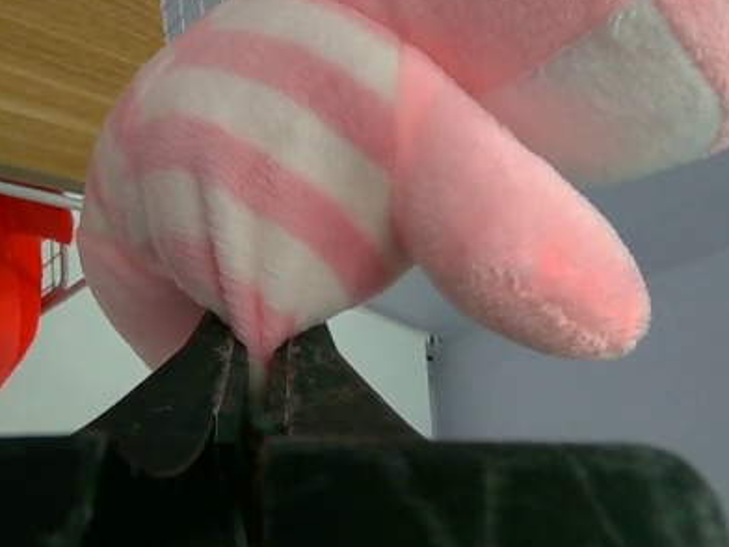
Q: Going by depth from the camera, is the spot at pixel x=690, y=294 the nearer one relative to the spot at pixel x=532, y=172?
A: No.
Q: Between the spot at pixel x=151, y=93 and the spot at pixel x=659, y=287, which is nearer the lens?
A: That's the spot at pixel x=151, y=93.
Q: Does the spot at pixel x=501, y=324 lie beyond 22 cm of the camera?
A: No.
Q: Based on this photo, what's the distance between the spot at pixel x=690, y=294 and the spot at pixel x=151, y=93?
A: Close to 87.8 cm.
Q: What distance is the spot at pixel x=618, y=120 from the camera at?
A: Estimated at 11.1 cm.
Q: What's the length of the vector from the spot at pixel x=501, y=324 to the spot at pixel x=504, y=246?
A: Looks like 1.2 cm.
